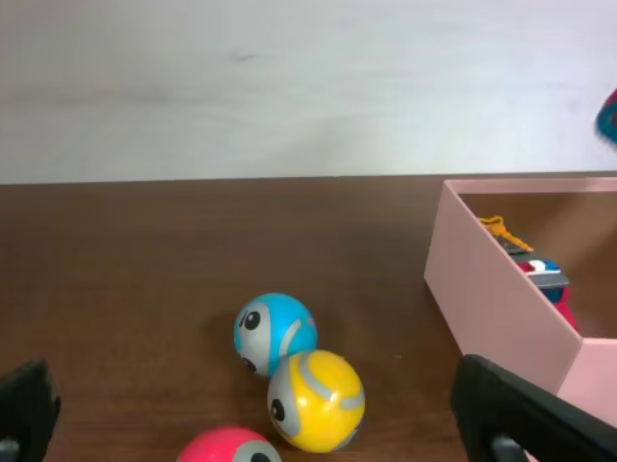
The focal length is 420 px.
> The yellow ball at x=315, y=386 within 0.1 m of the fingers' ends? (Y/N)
N
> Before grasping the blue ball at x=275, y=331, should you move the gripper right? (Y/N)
Y
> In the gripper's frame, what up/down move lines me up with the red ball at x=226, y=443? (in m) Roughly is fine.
For the arm to point straight at the red ball at x=226, y=443, its up/down shift in the gripper's frame is 0.11 m down.
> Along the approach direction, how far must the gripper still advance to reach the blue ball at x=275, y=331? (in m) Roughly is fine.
0.15 m ahead.
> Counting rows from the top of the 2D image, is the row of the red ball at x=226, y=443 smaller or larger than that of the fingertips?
The row number is larger for the red ball at x=226, y=443.
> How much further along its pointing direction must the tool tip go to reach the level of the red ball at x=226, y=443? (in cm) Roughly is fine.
7 cm or so.
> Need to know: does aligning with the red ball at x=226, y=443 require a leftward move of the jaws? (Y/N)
Y
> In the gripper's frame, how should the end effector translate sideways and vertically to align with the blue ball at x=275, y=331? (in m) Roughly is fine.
It's 0.01 m to the right and 0.11 m down.
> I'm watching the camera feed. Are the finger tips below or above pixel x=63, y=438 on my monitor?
The finger tips appear above pixel x=63, y=438 in the shot.
